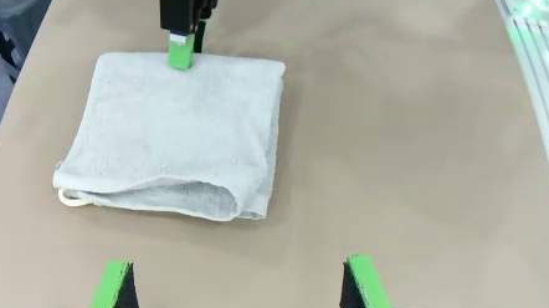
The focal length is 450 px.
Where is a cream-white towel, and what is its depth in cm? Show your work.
Pixel: (176, 132)
Opposite edges: (81, 124), (275, 143)
Apparent size = sqrt((275 - 81)^2 + (143 - 124)^2) = 195 px
Physical size ≈ 19.5 cm
Depth = focal length * physical size / apparent size = 450 * 19.5 / 195 = 45.0 cm
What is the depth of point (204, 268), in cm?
36.8
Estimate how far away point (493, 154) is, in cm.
41.1
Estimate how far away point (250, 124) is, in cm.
43.0
